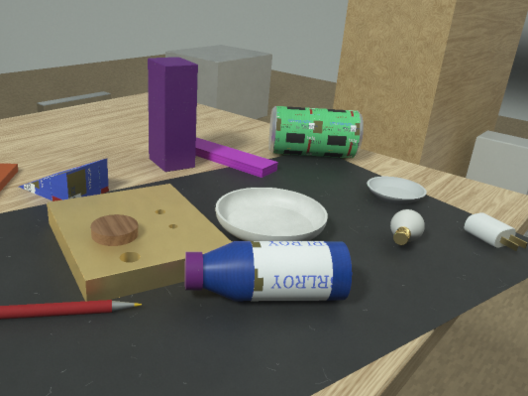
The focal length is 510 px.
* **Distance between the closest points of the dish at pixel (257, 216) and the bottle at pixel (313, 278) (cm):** 3.6 centimetres
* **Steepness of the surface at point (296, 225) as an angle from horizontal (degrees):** 0 deg
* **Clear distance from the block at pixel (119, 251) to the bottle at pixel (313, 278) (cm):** 0.5 centimetres
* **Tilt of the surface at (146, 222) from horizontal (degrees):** 0 deg
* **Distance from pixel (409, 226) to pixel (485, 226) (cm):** 8.6 centimetres
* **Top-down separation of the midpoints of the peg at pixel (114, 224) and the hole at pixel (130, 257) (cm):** 4.1 centimetres
